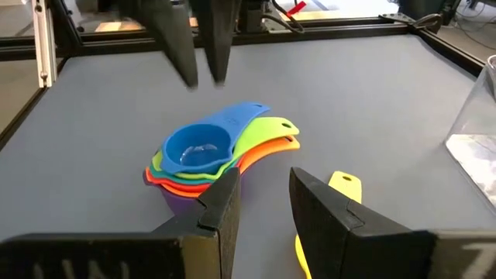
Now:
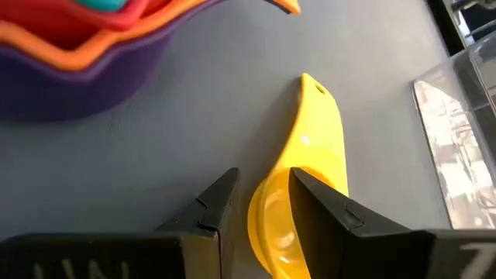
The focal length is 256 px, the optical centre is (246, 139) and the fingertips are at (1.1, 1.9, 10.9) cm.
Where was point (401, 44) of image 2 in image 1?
[429, 118]
